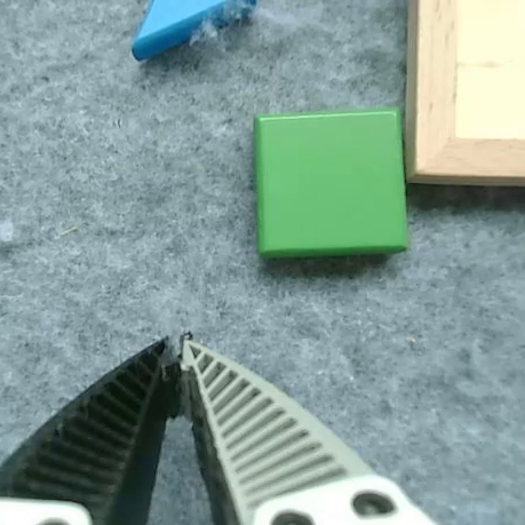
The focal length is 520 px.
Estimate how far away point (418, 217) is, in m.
0.132
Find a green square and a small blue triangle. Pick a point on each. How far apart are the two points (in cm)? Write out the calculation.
Green square: at (329, 177), depth: about 12.4 cm
Small blue triangle: at (173, 22), depth: about 13.0 cm
Gap across the image: about 5.5 cm
Depth gap = 13.0 - 12.4 = 0.6 cm
Total distance = sqrt(gap across the image^2 + depth gap^2) = sqrt(5.5^2 + 0.6^2) = 5.5 cm
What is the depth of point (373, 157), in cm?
12.4
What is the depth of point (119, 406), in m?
0.104
